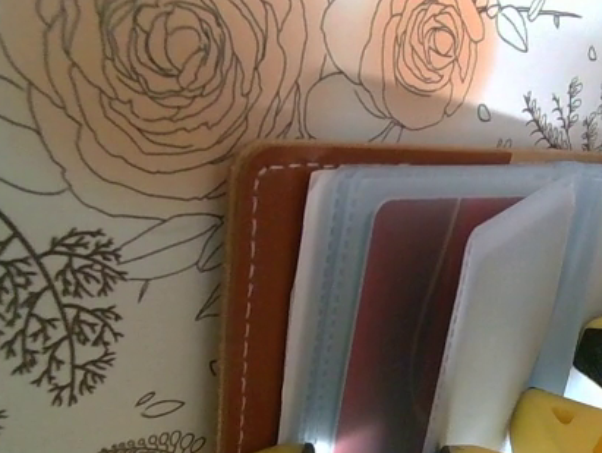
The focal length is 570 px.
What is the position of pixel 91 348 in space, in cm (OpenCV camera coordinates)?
(-2.6, 1.6, 7.5)

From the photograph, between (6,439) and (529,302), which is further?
(529,302)

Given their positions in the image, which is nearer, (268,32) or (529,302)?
(268,32)

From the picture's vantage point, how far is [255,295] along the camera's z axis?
8.0 cm

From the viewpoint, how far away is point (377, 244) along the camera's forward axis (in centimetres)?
8.6

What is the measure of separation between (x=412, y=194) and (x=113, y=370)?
0.05m

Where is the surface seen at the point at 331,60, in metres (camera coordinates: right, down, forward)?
(0.005, -0.024, 0.083)

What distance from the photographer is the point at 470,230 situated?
0.324 feet

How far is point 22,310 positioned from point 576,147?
0.385ft

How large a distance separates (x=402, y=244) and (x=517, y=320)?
0.04 metres

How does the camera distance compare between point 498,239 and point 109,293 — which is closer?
point 109,293

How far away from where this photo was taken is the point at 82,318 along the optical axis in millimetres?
73

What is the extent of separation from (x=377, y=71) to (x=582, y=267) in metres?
0.07

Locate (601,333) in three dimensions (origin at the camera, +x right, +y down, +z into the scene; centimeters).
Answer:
(8.2, 2.9, 14.6)

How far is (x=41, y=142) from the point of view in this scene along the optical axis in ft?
0.21

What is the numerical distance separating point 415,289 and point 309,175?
2.9 centimetres

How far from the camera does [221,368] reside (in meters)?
0.08

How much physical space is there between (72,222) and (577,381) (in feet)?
0.46

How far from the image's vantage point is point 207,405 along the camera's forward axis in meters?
0.09

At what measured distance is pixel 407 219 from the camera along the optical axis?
88mm

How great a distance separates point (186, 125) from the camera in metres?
0.07
